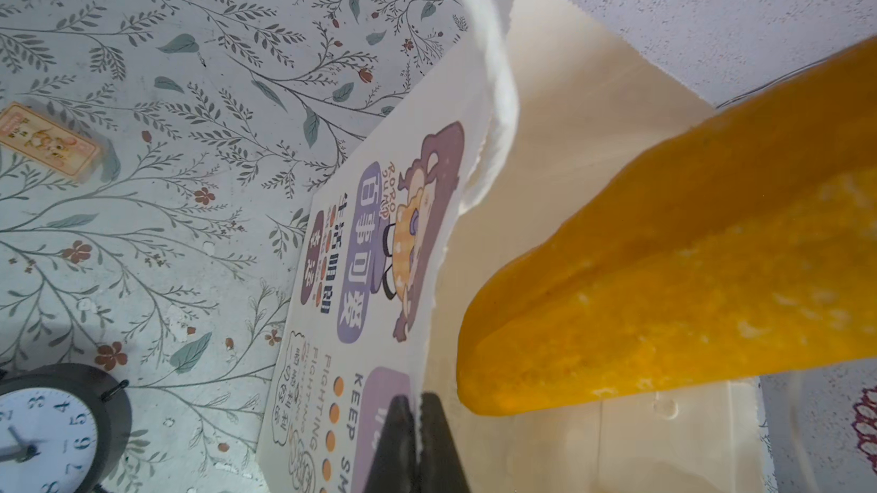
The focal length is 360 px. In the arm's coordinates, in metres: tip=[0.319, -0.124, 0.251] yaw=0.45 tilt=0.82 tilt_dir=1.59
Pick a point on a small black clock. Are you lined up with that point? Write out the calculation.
Small black clock: at (31, 430)
Going straight down, the gripper lands at: (384, 398)
Offset right in the image ≈ -0.156 m
Offset up in the image ≈ -0.039 m
Image right, in the arm's axes = (cos(yaw), sin(yaw)) = (cos(0.45), sin(0.45)) = (0.900, 0.435)
Image up, in the arm's axes = (-sin(yaw), cos(yaw)) = (-0.435, 0.900)
Move = offset right · image right + offset up · image up = -0.156 · (0.900, 0.435) + (-0.039) · (-0.435, 0.900) = (-0.123, -0.103) m
Target = tip + move = (0.319, -0.124) + (-0.123, -0.103) = (0.196, -0.227) m
Length of the move = √((-0.123)² + (-0.103)²) = 0.160 m
Lined up (within 0.02 m)? 0.160 ≥ 0.02, so no
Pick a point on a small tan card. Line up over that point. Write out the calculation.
Small tan card: at (21, 129)
Going straight down, the gripper lands at: (384, 398)
Offset right in the image ≈ -0.204 m
Offset up in the image ≈ 0.146 m
Image right, in the arm's axes = (cos(yaw), sin(yaw)) = (cos(0.45), sin(0.45)) = (0.900, 0.435)
Image up, in the arm's axes = (-sin(yaw), cos(yaw)) = (-0.435, 0.900)
Move = offset right · image right + offset up · image up = -0.204 · (0.900, 0.435) + 0.146 · (-0.435, 0.900) = (-0.247, 0.043) m
Target = tip + move = (0.319, -0.124) + (-0.247, 0.043) = (0.072, -0.081) m
Length of the move = √((-0.247)² + 0.043²) = 0.251 m
Already lined up (within 0.02 m)? 0.251 ≥ 0.02, so no
